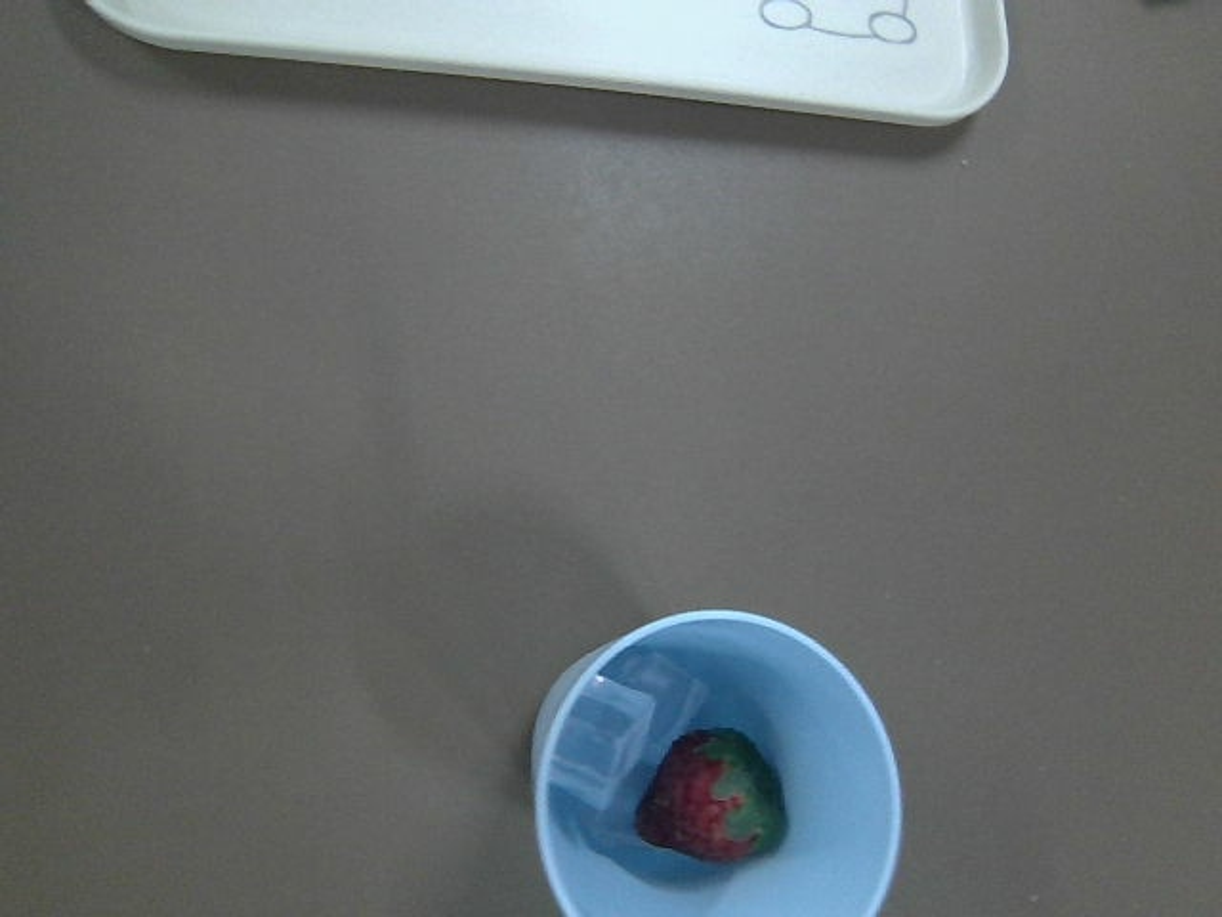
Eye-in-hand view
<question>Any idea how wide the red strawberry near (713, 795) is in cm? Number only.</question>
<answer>3.5</answer>
